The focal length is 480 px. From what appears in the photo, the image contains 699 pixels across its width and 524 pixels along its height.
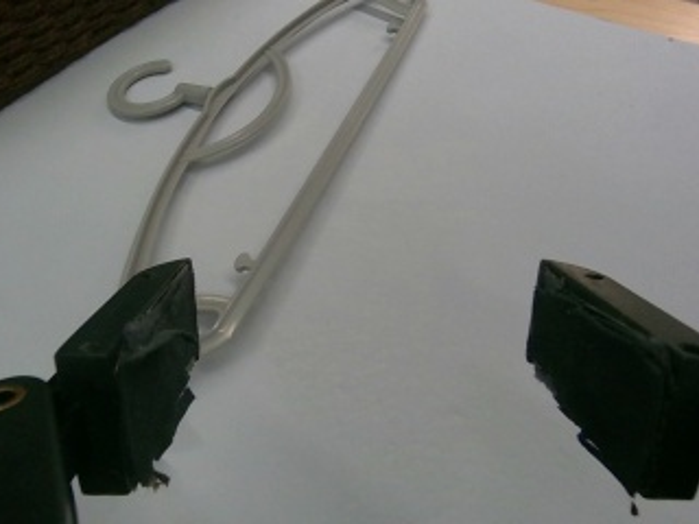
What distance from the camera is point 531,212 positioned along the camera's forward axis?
0.872 feet

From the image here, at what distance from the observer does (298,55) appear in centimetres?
35.3

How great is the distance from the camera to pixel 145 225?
0.263 meters

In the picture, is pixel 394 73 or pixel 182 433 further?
pixel 394 73

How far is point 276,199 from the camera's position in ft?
0.900

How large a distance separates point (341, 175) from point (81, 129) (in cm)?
18.2

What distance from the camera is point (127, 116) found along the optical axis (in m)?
0.315

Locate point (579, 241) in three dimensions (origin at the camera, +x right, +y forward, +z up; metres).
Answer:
(0.120, 0.255, 0.011)

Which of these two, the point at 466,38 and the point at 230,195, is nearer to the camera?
the point at 230,195

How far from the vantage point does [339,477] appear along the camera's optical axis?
19.0 cm

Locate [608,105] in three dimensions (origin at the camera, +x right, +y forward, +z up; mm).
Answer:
(167, 315, 101)

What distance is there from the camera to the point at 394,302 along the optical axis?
23.5 centimetres

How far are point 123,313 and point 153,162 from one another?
245 millimetres

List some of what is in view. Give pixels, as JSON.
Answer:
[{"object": "hanger", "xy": [313, 186]}]

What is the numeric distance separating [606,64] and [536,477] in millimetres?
288

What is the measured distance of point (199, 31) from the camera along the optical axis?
14.70 inches

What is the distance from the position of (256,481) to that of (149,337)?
137 millimetres

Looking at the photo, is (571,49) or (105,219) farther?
(571,49)
